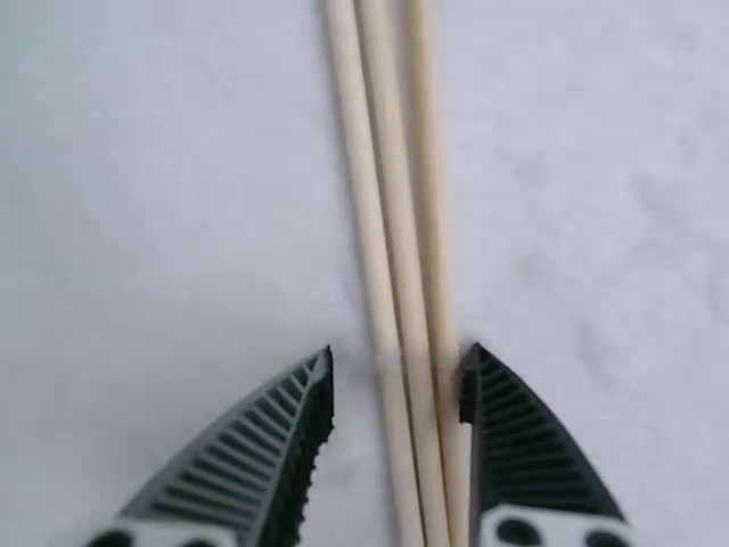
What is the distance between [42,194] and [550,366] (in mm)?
136

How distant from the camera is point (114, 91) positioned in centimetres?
12.0

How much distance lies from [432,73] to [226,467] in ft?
0.297

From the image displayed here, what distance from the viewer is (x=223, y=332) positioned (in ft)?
0.454

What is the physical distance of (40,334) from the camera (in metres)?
0.139

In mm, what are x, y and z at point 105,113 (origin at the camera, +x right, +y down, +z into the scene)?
(-58, -36, 121)

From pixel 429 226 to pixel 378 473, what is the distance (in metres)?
0.077

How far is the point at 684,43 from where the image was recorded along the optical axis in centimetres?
11.1

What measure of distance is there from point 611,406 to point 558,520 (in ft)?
0.235

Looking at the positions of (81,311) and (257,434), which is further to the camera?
(81,311)

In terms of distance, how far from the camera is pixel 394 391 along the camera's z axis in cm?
14.1

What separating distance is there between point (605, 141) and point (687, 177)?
0.021m

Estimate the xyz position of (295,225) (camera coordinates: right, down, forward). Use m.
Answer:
(-0.014, -0.011, 0.129)

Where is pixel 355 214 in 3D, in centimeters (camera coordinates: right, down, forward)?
(0.1, -1.3, 12.8)

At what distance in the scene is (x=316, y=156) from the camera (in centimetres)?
12.4

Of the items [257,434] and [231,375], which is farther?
[231,375]

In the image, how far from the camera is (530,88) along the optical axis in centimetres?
11.6

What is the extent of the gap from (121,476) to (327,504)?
0.202 ft

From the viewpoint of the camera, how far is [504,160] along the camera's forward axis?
121 mm

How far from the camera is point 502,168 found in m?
0.121
